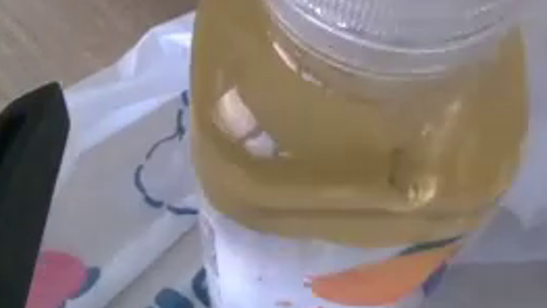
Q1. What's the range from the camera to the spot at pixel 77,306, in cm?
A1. Roughly 19.8 centimetres.

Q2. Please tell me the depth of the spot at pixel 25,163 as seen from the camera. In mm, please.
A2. Roughly 100 millimetres.

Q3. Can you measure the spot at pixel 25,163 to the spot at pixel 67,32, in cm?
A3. Roughly 17.1 centimetres.

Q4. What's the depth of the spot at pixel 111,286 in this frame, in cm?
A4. Roughly 19.7 centimetres.

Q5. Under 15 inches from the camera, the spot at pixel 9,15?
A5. Yes.

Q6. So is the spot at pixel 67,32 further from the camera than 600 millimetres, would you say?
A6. No.

